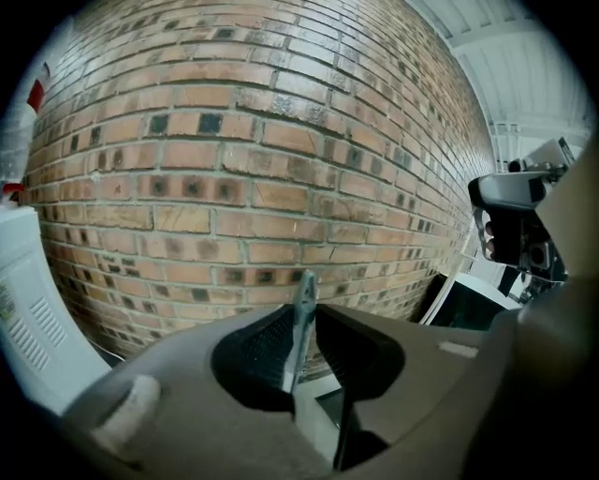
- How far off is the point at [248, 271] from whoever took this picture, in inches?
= 11.7
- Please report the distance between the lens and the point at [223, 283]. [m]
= 0.286
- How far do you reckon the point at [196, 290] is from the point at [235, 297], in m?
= 0.094
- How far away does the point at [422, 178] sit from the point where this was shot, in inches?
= 15.3
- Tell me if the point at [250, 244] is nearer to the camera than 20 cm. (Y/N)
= N
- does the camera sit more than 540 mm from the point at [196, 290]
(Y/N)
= N
